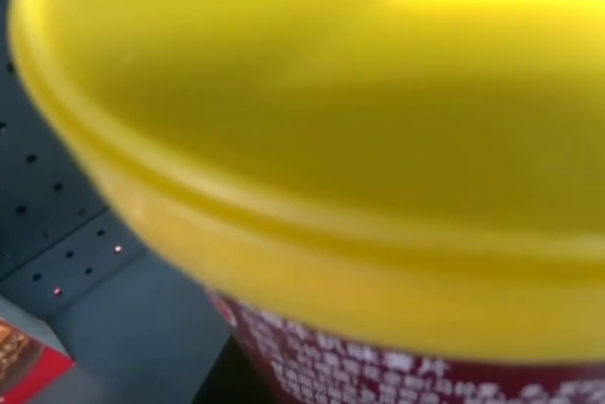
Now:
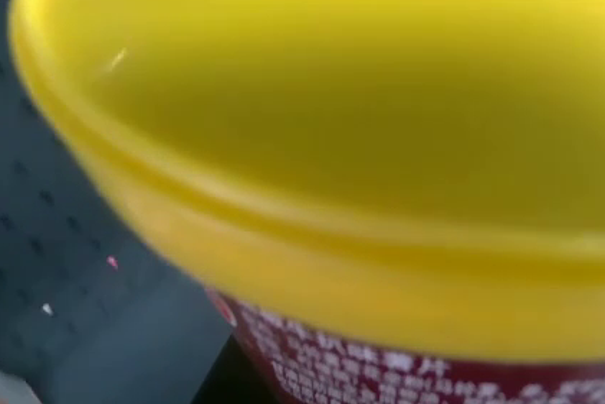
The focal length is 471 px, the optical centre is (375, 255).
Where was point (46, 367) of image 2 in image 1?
[64, 308]
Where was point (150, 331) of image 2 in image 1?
[163, 279]
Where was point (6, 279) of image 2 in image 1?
[30, 217]
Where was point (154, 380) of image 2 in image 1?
[166, 324]
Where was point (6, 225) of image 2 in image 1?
[32, 162]
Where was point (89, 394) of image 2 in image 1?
[105, 335]
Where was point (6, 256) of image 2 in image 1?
[31, 194]
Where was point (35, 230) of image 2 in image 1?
[58, 170]
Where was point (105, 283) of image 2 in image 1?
[122, 230]
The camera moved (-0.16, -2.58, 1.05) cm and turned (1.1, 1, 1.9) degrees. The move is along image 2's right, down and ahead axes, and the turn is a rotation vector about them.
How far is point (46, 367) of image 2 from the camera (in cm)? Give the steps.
Same point in image 1: (64, 308)
Lens distortion: small
With the camera's turn undone = (64, 308) rotated by (-1.1, -1, -1.9) degrees = (53, 328)
Shift in y = 328 - 367 = -39 px
Pixels from centre = 328 - 255 = 73 px
Depth = (focal length * move down - pixels from centre * move ahead) / shift = (471 * (-2.58) - 73 * 1.05) / (-39) = (-1215.18 - 76.65) / (-39) = -1291.83 / (-39) = 33.1 cm
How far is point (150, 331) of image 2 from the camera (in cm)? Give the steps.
Same point in image 1: (163, 279)
Lens distortion: small
With the camera's turn undone = (163, 279) rotated by (-1.1, -1, -1.9) degrees = (154, 296)
Shift in y = 296 - 331 = -35 px
Pixels from centre = 296 - 255 = 41 px
Depth = (focal length * move down - pixels from centre * move ahead) / shift = (471 * (-2.58) - 41 * 1.05) / (-35) = (-1215.18 - 43.05) / (-35) = -1258.23 / (-35) = 35.9 cm
